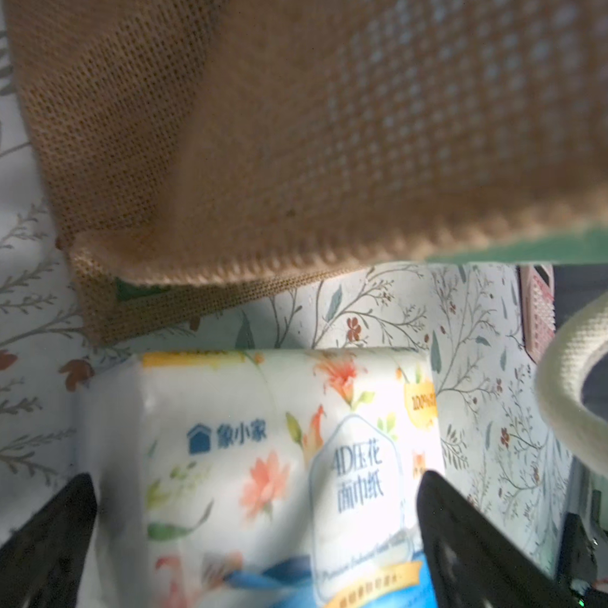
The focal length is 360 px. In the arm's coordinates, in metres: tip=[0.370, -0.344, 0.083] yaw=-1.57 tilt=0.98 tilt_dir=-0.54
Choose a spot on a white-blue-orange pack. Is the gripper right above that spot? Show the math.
White-blue-orange pack: at (259, 466)
Spot straight below the gripper: (255, 490)
Error right in the picture ≈ -0.003 m
Error up in the picture ≈ 0.006 m
Picture right, in the arm's axes = (cos(yaw), sin(yaw)) = (cos(-1.57), sin(-1.57)) = (0.001, -1.000)
Picture up, in the arm's axes = (-sin(yaw), cos(yaw)) = (1.000, 0.001)
Move = error right · picture right + error up · picture up = -0.003 · (0.001, -1.000) + 0.006 · (1.000, 0.001) = (0.006, 0.003) m
Target = tip + move = (0.370, -0.344) + (0.006, 0.003) = (0.376, -0.341) m
Distance to move = √(0.006² + 0.003²) = 0.007 m
Lined up (within 0.02 m)? 0.007 < 0.02, so yes
